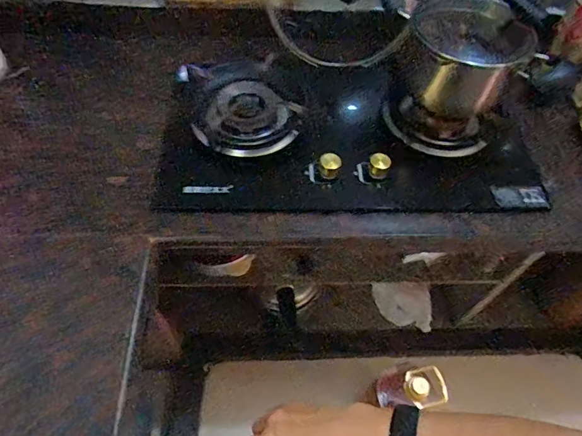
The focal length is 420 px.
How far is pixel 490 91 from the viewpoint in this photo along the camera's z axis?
2.411 feet

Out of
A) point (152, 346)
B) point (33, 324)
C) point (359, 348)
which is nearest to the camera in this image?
point (33, 324)

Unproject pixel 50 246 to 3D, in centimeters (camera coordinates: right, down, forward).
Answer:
(-40.1, 4.7, 69.7)

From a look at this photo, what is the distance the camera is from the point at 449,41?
75.9 cm

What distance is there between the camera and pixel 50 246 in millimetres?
696

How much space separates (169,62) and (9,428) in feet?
2.62

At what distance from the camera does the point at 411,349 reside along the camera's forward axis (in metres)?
1.40

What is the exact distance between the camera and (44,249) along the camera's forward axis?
0.69m

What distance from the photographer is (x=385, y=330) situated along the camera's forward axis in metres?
1.36

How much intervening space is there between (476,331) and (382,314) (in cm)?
33.4

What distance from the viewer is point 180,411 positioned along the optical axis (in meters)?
1.20

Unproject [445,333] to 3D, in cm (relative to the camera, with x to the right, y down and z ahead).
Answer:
(50.6, 37.9, 137.2)

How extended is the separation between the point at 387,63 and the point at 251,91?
0.929ft

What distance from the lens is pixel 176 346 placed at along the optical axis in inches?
48.30

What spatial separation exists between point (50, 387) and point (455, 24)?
0.86m

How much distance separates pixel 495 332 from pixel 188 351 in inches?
39.64

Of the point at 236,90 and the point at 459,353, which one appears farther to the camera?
the point at 459,353

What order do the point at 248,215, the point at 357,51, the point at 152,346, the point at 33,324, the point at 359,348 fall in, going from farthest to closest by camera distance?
the point at 359,348
the point at 152,346
the point at 357,51
the point at 248,215
the point at 33,324

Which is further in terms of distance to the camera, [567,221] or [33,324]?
[567,221]

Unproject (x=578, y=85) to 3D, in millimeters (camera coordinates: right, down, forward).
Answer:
(612, -282, 891)

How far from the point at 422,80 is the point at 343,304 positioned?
30.87 inches

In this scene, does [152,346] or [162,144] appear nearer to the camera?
[162,144]

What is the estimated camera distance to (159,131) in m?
0.82
